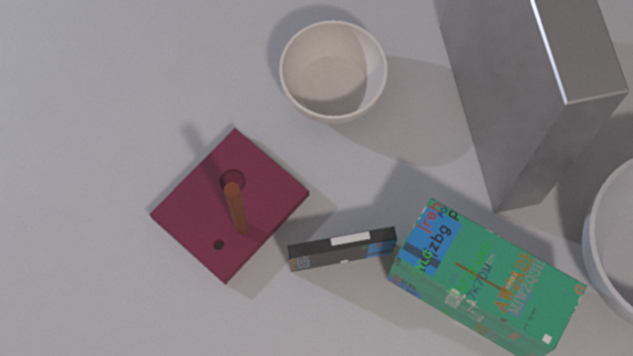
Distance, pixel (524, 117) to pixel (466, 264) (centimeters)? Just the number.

7.6

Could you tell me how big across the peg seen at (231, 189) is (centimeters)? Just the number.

0.7

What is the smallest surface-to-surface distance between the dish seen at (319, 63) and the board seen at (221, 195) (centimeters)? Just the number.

2.9

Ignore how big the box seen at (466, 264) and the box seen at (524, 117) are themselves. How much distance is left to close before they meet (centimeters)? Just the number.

2.7

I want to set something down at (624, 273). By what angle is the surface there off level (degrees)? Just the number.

0

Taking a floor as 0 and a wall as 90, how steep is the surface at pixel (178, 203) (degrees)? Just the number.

0

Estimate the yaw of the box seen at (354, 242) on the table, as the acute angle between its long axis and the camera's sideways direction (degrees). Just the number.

11

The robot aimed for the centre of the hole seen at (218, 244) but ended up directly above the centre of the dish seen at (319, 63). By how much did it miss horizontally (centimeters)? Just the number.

11.1

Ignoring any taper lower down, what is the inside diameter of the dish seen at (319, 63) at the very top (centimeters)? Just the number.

5.5

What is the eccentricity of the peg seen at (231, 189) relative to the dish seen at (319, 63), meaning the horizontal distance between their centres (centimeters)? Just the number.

9.7

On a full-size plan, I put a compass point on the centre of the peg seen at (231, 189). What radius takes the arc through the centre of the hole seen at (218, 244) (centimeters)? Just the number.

1.5

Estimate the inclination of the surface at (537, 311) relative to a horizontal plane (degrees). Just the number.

0

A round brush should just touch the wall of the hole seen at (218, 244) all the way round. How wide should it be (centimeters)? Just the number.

0.6

